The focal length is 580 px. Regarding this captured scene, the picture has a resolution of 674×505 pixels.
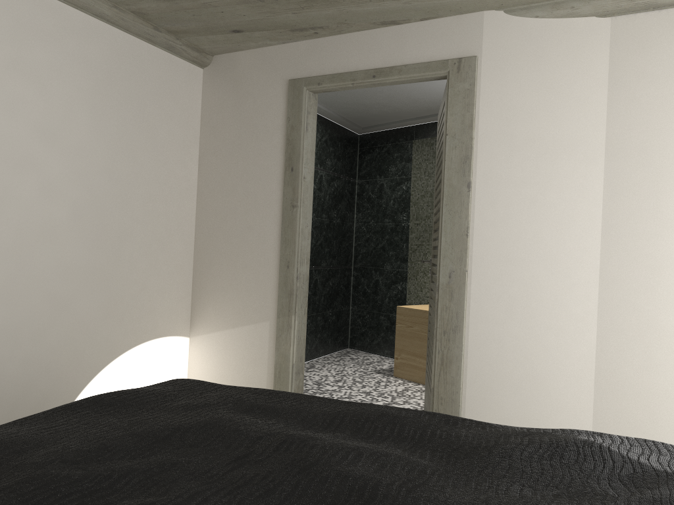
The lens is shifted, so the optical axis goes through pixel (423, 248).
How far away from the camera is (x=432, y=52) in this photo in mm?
3672

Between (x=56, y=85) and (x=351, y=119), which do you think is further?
(x=351, y=119)

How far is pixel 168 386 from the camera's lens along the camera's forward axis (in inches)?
78.9

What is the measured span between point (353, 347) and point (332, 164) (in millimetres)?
2362

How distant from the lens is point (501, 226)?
345 centimetres

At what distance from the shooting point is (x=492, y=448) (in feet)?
4.83

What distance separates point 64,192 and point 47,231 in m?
0.26

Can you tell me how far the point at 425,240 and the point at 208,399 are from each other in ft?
15.9

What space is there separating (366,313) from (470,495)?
615 centimetres

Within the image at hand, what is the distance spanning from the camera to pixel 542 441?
1531mm

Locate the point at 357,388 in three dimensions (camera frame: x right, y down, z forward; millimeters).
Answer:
(-619, 1309, 5367)

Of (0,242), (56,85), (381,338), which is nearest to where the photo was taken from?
(0,242)

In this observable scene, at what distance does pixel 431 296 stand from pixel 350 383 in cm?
163

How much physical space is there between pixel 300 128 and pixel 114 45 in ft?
4.28

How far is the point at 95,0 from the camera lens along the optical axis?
3.56m

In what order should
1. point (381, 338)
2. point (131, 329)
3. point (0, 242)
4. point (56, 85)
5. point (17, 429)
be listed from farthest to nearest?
point (381, 338) → point (131, 329) → point (56, 85) → point (0, 242) → point (17, 429)

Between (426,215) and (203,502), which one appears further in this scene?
(426,215)

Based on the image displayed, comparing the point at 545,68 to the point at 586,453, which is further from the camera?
the point at 545,68

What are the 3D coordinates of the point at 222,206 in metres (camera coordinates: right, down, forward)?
(-1.57, -0.33, 4.50)

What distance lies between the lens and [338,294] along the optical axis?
7.17 m

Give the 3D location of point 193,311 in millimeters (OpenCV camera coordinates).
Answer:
(-1844, 508, 4620)

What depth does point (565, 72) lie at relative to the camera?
3354mm

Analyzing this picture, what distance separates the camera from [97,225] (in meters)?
3.76
